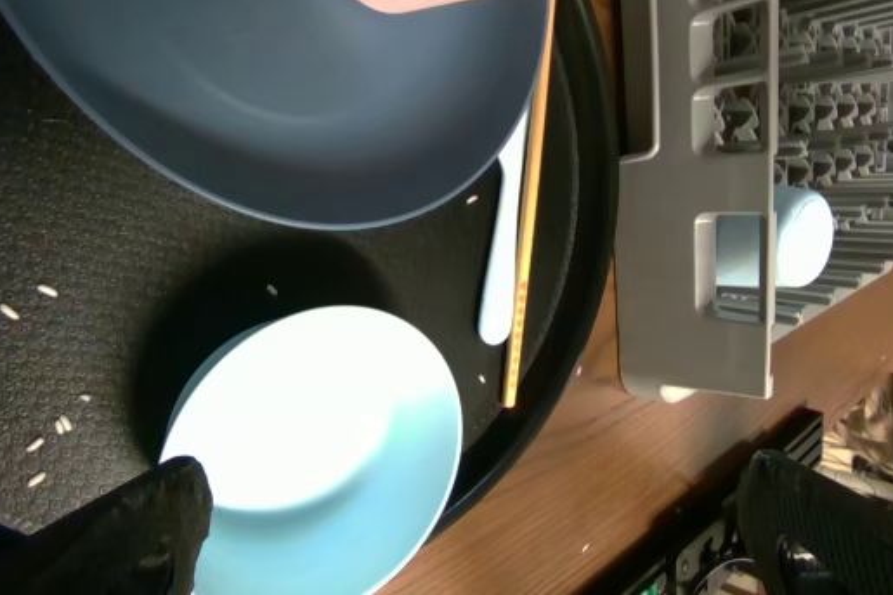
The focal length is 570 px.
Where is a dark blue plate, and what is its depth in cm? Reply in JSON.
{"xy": [264, 91], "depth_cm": 22.2}
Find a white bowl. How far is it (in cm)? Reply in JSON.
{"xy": [316, 439], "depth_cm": 25.0}
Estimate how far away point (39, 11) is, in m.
0.156
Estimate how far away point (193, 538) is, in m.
0.091
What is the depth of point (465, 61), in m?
0.258
